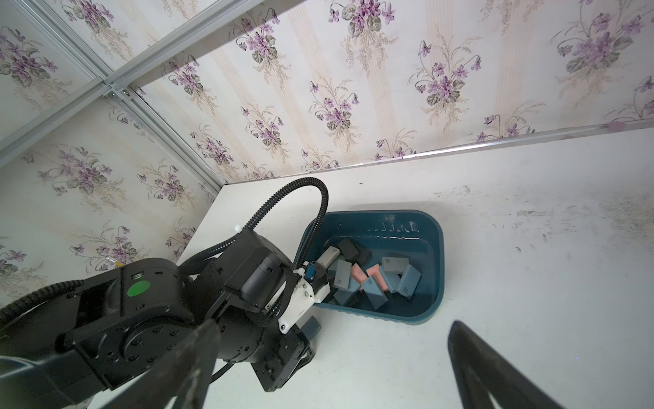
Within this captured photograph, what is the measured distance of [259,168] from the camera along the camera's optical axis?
75.4 cm

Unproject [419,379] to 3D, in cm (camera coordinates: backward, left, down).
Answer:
(-30.2, -11.9, 21.7)

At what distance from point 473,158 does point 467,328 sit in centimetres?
47.6

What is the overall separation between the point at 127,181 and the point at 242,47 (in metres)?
0.474

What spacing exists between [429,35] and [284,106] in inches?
13.28

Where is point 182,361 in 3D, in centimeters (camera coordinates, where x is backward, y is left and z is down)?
(-7.4, 4.7, 4.7)

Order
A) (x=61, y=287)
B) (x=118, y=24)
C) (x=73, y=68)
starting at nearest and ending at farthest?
(x=61, y=287), (x=118, y=24), (x=73, y=68)

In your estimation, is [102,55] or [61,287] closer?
[61,287]

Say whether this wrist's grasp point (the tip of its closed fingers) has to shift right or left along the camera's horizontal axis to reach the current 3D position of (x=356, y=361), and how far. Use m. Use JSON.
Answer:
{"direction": "right", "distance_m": 0.040}

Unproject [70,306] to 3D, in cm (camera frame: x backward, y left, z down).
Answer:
(-16.9, 19.1, 7.1)

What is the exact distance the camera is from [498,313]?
1.016ft

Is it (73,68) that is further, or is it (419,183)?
(73,68)

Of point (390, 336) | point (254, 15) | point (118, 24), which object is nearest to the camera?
point (390, 336)

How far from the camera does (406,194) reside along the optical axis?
1.602ft

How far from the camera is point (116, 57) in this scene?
1.827ft

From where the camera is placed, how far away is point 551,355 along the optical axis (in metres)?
0.268

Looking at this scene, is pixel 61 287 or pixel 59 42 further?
pixel 59 42

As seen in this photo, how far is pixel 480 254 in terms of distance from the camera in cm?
36.2

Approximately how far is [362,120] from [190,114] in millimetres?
493

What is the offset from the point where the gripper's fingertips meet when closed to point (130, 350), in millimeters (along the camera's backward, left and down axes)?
(-69, 143, 48)

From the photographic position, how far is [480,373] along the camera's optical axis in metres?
0.074

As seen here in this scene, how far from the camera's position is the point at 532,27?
36.2cm

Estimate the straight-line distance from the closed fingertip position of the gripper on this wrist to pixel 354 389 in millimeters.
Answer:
303

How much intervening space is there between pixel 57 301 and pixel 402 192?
0.494 m

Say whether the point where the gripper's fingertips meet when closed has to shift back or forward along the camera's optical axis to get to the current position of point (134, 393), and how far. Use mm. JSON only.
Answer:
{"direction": "back", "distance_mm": 35}

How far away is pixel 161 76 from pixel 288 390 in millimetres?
715

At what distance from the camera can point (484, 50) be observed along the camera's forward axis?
1.309ft
